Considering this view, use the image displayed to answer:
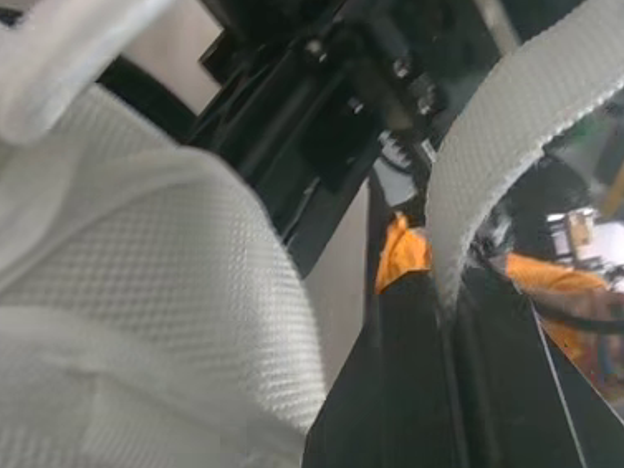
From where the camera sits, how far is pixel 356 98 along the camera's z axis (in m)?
0.13

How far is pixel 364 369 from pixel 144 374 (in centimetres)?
2.8

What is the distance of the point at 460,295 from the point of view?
7.8 cm

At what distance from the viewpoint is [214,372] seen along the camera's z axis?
0.09 metres

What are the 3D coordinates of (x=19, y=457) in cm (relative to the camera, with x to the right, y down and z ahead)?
(-2.9, 2.3, 6.8)

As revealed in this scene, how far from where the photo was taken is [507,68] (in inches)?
3.01

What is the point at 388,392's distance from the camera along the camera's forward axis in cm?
6.4

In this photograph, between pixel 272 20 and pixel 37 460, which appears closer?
pixel 37 460

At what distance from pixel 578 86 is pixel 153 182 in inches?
2.22

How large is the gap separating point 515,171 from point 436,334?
0.068 feet

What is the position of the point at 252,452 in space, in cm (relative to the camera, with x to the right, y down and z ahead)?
(-0.8, 2.9, 8.8)

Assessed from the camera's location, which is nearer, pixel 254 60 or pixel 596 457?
pixel 596 457

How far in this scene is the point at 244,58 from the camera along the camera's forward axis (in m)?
0.15

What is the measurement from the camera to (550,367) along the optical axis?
64mm

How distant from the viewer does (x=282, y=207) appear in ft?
0.41

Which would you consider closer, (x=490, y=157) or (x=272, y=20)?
(x=490, y=157)

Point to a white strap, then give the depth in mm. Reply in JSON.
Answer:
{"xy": [561, 85], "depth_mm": 70}

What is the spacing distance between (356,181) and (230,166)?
0.099 feet
